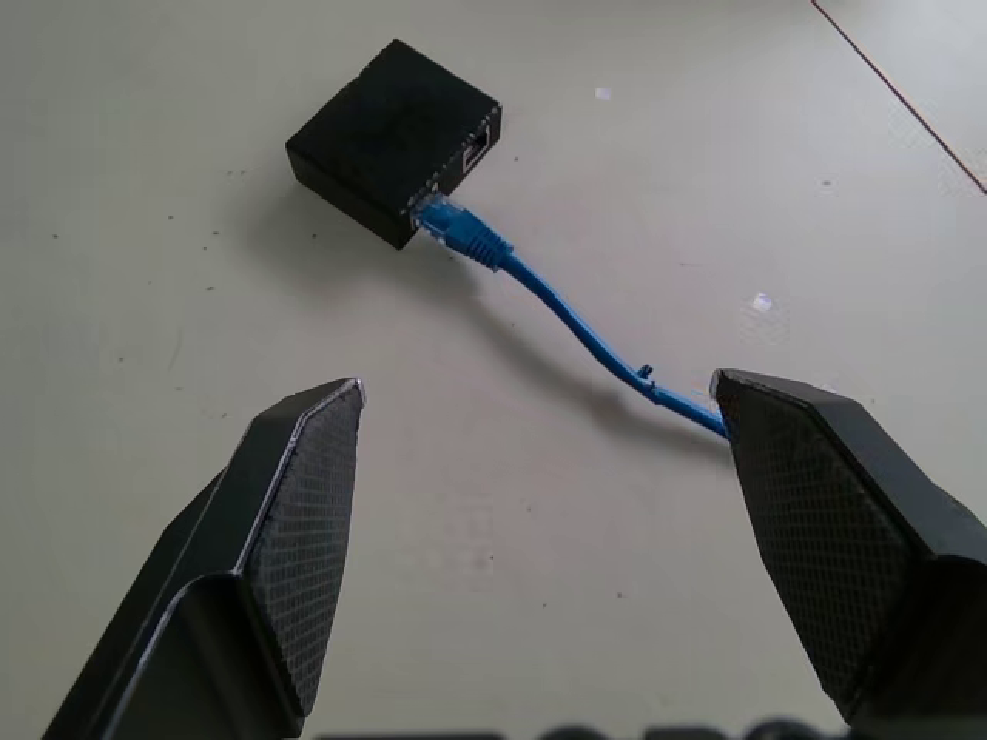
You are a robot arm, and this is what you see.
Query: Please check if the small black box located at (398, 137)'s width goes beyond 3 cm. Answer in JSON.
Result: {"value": true}
